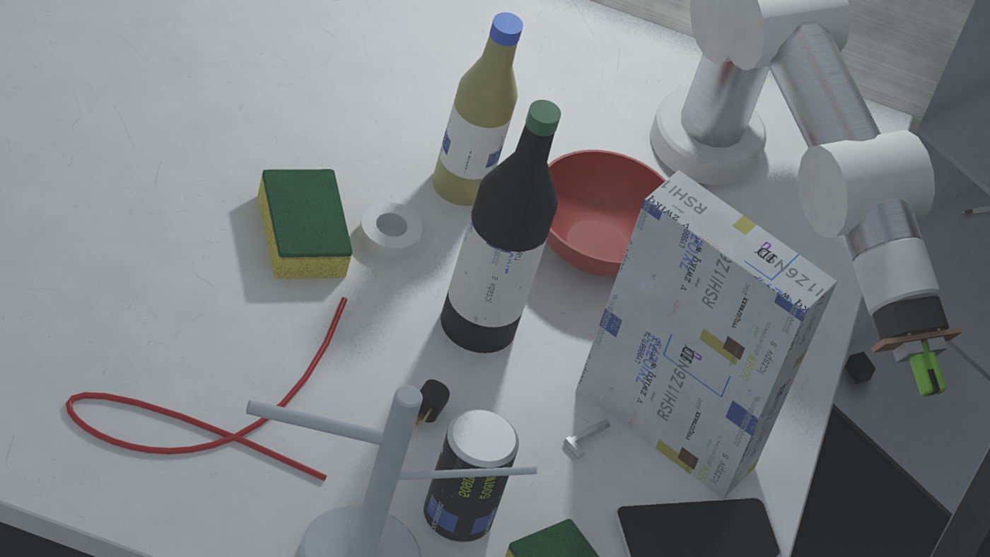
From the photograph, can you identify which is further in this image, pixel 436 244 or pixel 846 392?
pixel 846 392

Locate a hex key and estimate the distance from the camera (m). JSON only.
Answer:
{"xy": [583, 437], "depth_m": 2.898}

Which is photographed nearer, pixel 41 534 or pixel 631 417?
pixel 41 534

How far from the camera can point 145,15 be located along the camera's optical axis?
10.377ft

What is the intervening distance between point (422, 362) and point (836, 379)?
42.4 centimetres

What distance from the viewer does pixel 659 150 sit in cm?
317.4

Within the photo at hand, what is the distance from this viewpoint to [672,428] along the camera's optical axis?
2885mm

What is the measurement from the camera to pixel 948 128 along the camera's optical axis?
3858mm

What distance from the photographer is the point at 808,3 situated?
2.97 meters

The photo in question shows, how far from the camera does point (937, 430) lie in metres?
4.20

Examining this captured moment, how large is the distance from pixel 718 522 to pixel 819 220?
1.024 feet

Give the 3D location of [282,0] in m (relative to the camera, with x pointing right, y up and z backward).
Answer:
(-0.226, 0.296, -3.221)

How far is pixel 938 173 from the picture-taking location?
4032 mm

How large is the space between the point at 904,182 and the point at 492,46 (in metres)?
0.42

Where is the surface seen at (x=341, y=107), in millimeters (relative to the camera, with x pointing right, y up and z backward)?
(-158, 177, -3134)

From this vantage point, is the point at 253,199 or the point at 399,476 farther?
the point at 253,199

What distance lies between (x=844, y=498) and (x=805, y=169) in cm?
123.9

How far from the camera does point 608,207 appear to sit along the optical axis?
3.10m
